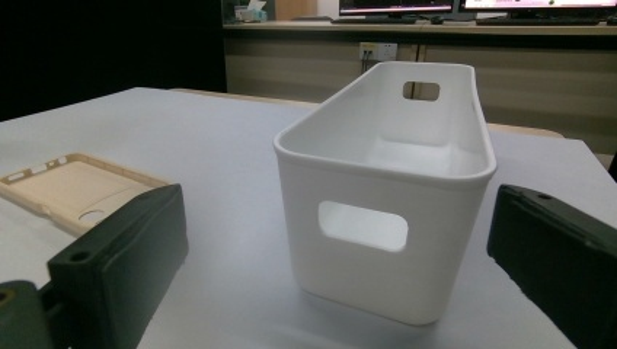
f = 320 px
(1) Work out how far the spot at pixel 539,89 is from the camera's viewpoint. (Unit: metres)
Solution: 1.312 metres.
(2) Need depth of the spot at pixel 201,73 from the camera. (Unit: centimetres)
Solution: The depth is 147.9 centimetres.
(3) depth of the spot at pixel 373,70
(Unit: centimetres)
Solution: The depth is 31.7 centimetres.
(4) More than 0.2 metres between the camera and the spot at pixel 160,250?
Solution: Nope
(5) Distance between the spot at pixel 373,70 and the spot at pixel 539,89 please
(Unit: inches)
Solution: About 53.7 inches apart.
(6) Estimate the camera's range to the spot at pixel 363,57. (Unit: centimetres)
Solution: Maybe 150.8 centimetres.
